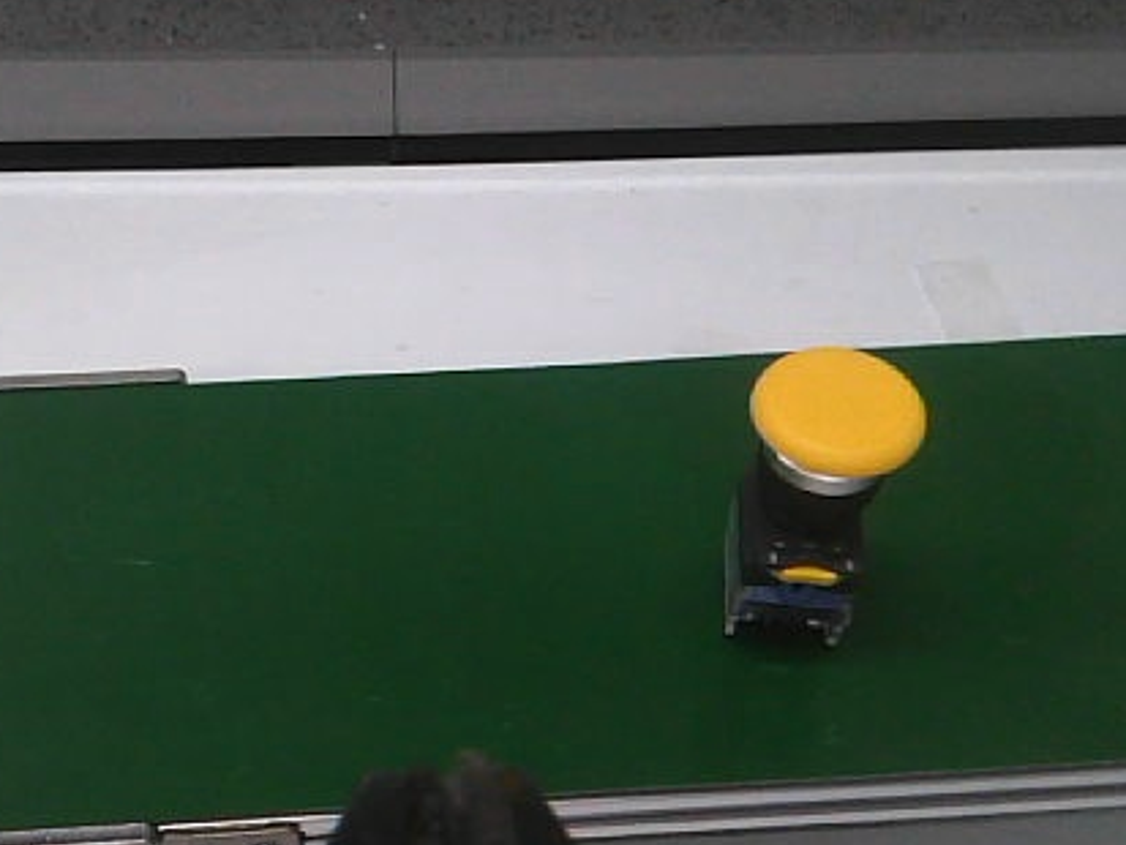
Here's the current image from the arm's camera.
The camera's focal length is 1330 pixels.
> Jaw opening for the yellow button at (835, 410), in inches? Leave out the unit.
1.5
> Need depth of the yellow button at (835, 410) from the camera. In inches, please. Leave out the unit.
12.0
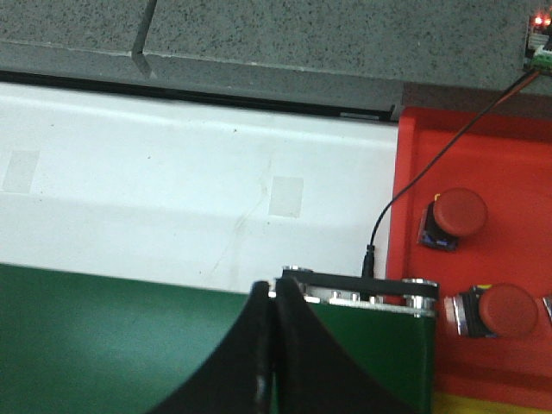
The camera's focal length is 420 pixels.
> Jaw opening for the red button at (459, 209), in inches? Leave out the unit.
1.4
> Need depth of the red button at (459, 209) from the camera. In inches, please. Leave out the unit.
12.4
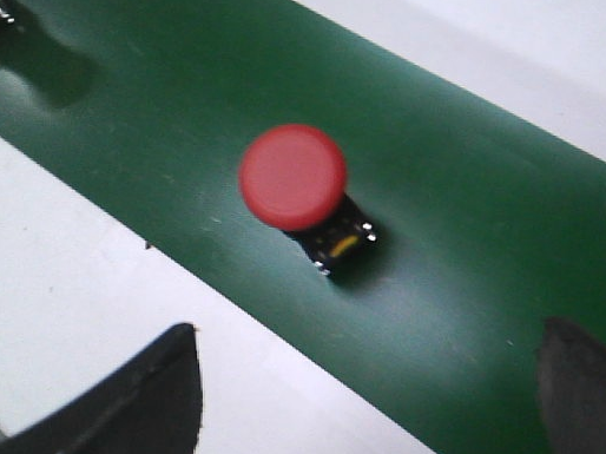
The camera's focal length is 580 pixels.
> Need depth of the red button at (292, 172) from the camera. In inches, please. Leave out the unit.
8.0
